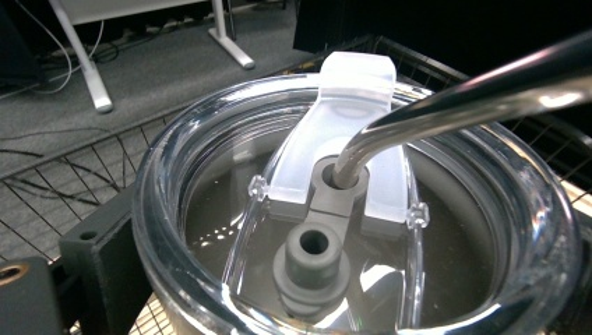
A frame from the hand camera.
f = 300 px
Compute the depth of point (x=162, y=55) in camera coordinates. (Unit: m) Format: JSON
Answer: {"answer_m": 1.787}
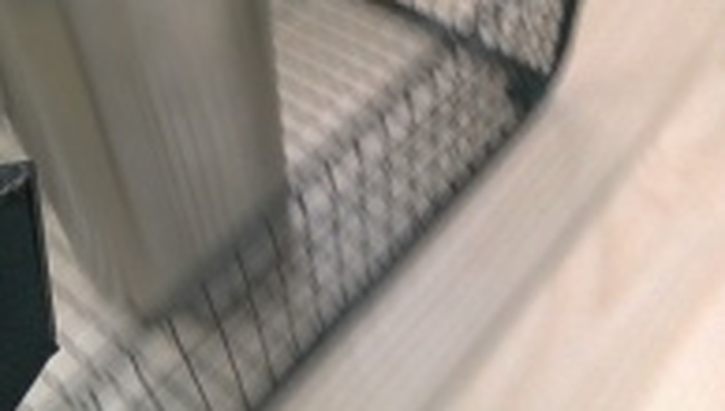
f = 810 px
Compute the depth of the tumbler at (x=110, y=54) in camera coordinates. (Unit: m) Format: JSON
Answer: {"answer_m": 0.218}
